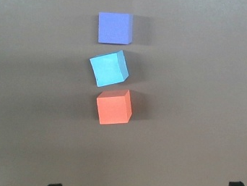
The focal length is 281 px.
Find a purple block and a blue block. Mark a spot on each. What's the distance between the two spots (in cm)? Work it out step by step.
Purple block: pixel (114, 27), depth ≈ 55.4 cm
Blue block: pixel (109, 68), depth ≈ 57.6 cm
Offset across the image ≈ 8.0 cm
Depth offset = 57.6 - 55.4 = 2.2 cm
Total distance = sqrt(offset across the image^2 + depth offset^2) = sqrt(8.0^2 + 2.2^2) = 8.3 cm
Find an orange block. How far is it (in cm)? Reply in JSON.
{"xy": [113, 107], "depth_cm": 59.9}
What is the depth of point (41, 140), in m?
0.695
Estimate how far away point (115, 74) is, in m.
0.579
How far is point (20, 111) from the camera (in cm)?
67.8
